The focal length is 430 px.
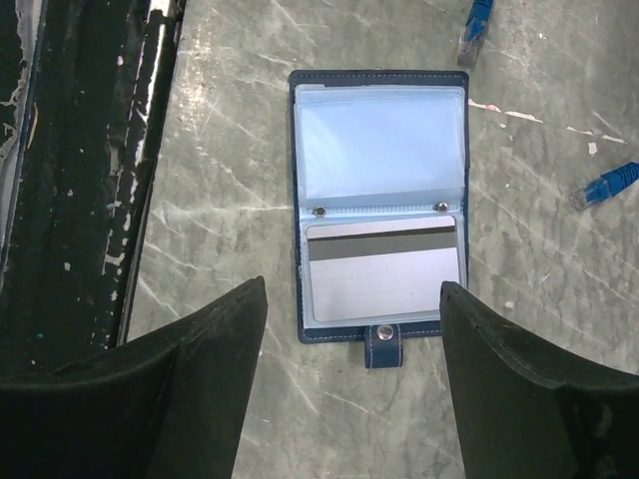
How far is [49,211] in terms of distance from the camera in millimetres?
257

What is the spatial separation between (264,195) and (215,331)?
0.524ft

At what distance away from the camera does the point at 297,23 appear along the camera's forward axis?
0.25 m

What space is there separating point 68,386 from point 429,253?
21.1cm

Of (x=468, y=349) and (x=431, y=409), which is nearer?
(x=468, y=349)

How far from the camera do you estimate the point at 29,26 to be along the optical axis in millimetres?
245

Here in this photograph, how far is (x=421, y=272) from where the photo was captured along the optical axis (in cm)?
24.6

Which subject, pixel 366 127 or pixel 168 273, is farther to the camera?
pixel 168 273

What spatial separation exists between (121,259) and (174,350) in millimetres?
190

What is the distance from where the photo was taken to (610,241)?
258 mm

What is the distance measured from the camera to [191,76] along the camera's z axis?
0.822 feet

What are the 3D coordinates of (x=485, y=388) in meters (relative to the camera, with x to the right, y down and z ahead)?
(0.035, 0.032, 0.088)

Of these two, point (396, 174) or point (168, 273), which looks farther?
point (168, 273)

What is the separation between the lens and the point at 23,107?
0.816 ft

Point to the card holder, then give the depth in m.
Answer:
(381, 141), 0.238 m

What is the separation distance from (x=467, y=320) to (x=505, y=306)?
179 millimetres

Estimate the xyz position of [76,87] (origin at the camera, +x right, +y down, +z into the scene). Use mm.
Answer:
(-132, -83, 251)

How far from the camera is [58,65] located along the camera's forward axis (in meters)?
0.25
